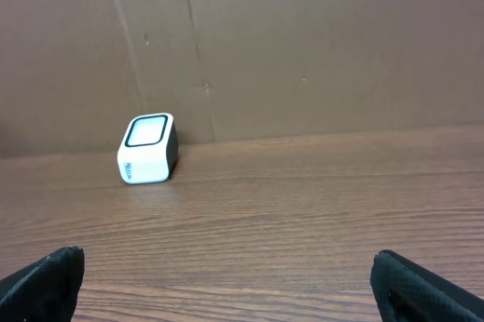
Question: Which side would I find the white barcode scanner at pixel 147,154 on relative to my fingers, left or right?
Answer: Should be left.

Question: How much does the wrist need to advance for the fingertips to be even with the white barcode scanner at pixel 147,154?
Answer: Close to 15.3 in.

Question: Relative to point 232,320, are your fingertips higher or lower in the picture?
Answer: In the picture, the fingertips appear higher than point 232,320.

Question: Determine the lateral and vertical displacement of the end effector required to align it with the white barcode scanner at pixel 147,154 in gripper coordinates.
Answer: The gripper should go 5.5 in left and 5.5 in down.

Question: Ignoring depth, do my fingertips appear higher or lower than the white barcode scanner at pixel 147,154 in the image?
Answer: The fingertips are lower in the image.

